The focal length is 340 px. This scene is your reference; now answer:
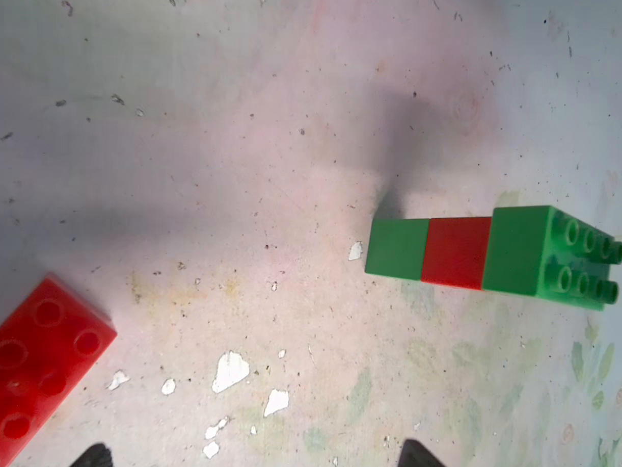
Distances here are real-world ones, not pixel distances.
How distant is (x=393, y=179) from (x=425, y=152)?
0.118ft

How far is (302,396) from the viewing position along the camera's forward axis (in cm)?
19.3

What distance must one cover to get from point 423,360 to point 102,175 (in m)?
0.23

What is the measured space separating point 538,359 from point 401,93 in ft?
0.94

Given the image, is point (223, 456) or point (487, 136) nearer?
point (223, 456)

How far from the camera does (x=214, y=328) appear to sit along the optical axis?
6.29 inches

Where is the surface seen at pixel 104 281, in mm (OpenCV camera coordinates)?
(-86, 19, 129)

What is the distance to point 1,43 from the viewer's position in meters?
0.11

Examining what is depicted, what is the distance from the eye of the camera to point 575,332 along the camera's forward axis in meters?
0.42

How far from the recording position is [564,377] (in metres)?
0.41

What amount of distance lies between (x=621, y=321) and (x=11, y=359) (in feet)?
2.08

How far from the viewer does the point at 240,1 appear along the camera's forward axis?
0.539ft

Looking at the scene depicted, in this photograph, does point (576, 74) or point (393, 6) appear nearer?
point (393, 6)

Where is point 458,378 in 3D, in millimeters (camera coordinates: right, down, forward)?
(112, 107, 287)

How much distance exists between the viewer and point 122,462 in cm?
13.5

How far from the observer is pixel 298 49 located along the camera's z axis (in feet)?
0.61

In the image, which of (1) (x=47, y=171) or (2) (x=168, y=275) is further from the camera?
(2) (x=168, y=275)

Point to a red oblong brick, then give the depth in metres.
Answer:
(4,385), 0.095 metres
